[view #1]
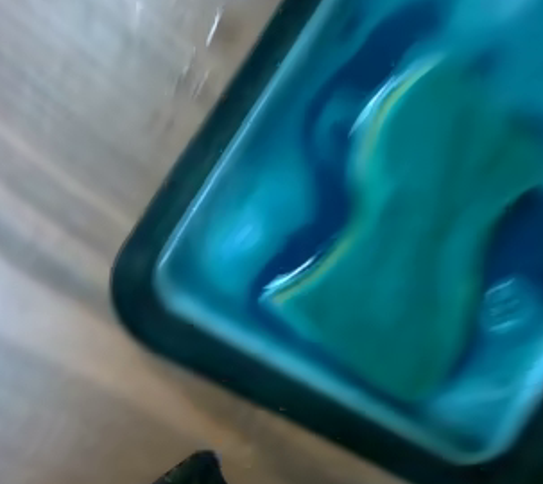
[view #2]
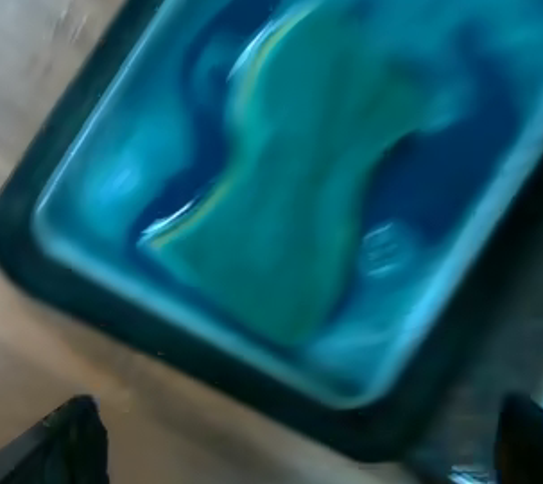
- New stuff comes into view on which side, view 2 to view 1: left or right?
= left
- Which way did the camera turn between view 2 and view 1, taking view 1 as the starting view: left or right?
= right
